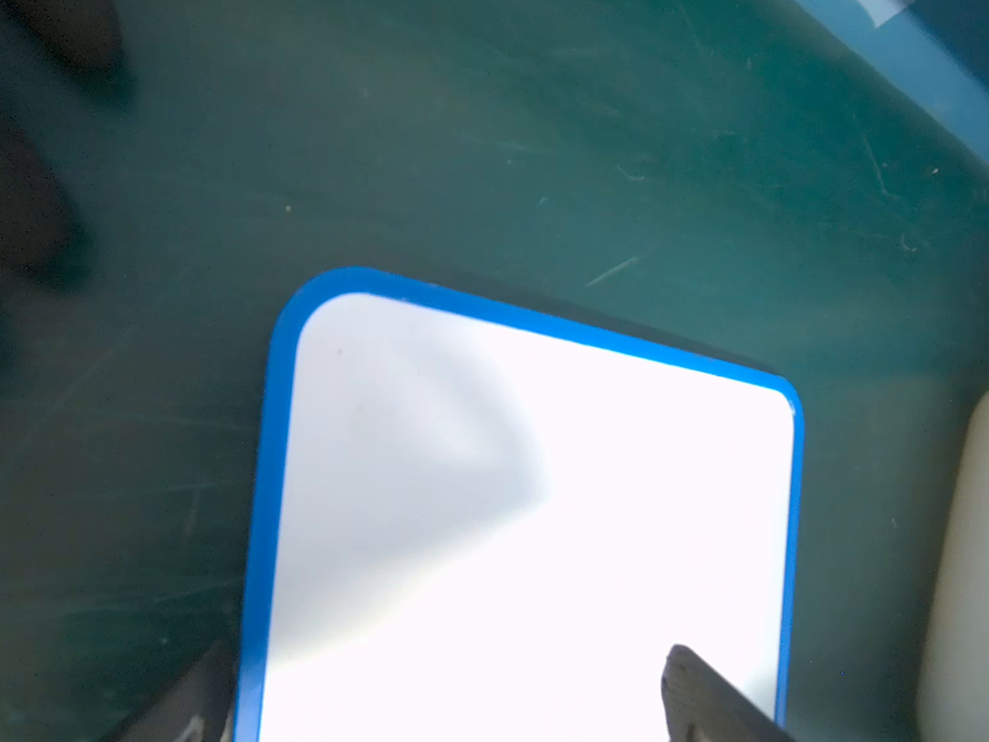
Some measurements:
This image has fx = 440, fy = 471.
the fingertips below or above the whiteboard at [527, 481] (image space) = Below
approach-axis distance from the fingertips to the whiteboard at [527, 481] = 0.04 m
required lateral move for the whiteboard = Right
